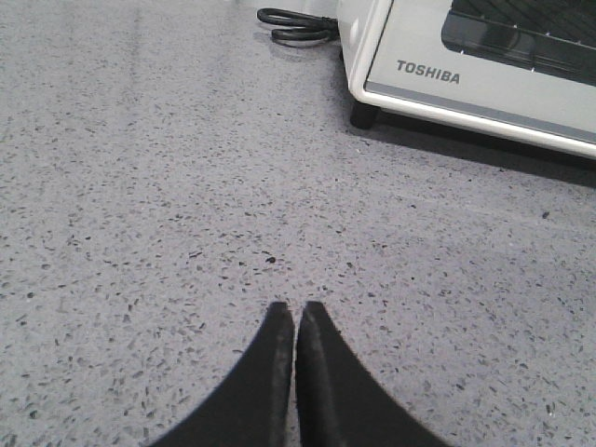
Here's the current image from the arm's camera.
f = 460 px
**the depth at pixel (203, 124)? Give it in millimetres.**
~279 mm

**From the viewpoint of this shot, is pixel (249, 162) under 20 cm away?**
No

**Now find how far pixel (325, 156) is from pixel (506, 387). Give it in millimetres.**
~158 mm

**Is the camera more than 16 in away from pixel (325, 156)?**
No

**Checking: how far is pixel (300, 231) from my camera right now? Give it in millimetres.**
~213 mm

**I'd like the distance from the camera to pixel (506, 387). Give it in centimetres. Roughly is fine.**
~17 cm

